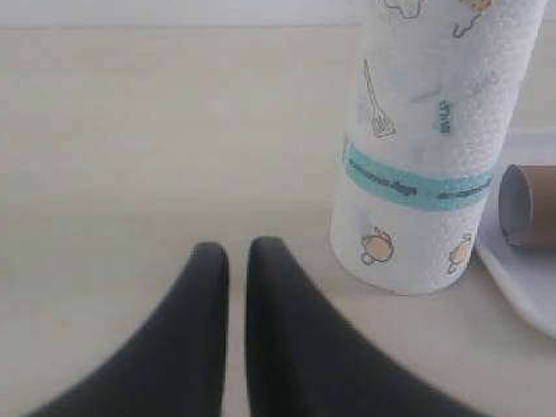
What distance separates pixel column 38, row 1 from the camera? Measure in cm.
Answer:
61.9 cm.
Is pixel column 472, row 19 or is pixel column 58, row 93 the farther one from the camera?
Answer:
Pixel column 58, row 93.
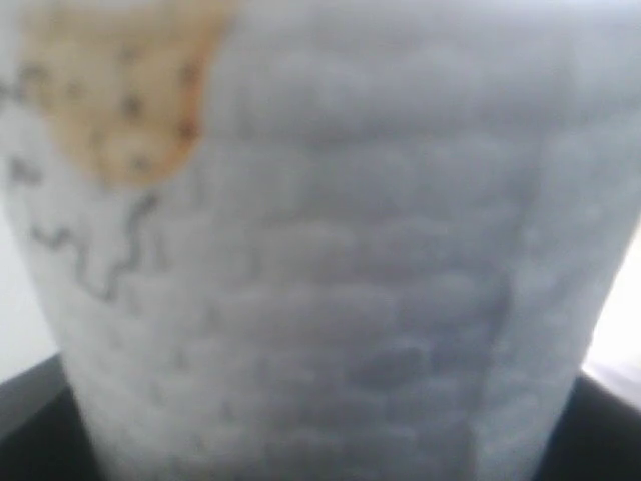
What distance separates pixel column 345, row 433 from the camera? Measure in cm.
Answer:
6.0 cm.
